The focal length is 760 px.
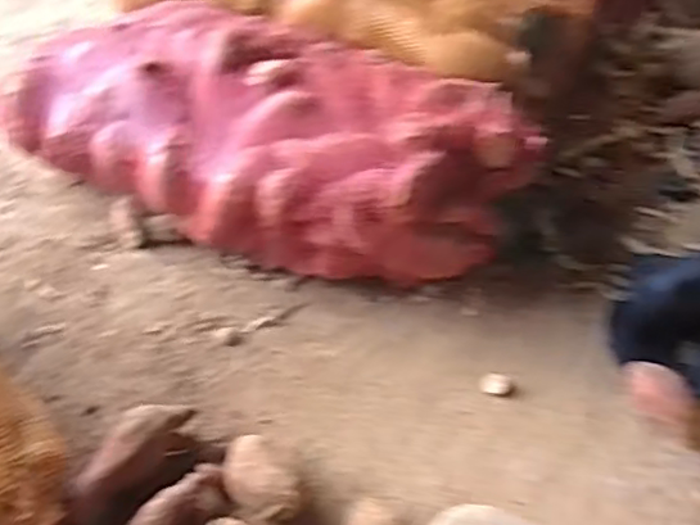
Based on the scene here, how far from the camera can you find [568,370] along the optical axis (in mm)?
958

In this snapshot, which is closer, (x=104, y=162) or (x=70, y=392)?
(x=70, y=392)

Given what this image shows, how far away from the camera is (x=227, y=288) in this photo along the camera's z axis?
3.283 ft

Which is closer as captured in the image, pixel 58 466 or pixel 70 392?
pixel 58 466

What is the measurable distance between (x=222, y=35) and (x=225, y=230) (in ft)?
0.828

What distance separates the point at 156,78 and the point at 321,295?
0.350 m

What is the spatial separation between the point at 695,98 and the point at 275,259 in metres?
0.753

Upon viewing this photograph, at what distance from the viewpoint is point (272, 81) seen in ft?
3.168

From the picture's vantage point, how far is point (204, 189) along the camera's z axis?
3.096 ft

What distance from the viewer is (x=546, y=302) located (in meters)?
1.053

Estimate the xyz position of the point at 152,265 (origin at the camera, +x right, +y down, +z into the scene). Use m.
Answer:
(-0.271, 0.004, 1.010)

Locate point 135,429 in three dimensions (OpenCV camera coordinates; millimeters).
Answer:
(-230, 179, 777)

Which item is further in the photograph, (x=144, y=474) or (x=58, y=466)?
(x=144, y=474)

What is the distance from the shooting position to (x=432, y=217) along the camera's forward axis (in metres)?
0.933

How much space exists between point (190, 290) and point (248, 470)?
31.2 cm

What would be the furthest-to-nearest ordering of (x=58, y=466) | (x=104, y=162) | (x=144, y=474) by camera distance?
(x=104, y=162), (x=144, y=474), (x=58, y=466)

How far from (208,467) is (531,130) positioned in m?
0.556

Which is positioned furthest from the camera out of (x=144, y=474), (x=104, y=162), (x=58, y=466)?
(x=104, y=162)

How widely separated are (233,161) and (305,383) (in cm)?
28.2

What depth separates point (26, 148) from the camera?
1.036 meters

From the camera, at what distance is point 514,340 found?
3.255 feet

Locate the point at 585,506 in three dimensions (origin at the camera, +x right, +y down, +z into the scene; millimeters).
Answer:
(243, 261, 838)

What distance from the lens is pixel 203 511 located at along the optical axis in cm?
77.8
